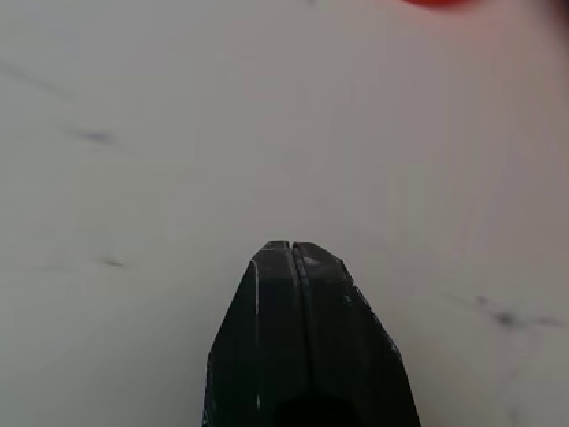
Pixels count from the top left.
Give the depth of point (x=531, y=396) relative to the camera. 4.8 in
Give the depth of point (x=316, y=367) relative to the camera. 3.3 in
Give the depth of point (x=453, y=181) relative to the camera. 5.6 in
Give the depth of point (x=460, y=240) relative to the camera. 5.3 in
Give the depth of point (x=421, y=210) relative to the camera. 5.3 in
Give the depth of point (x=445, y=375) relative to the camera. 4.6 in
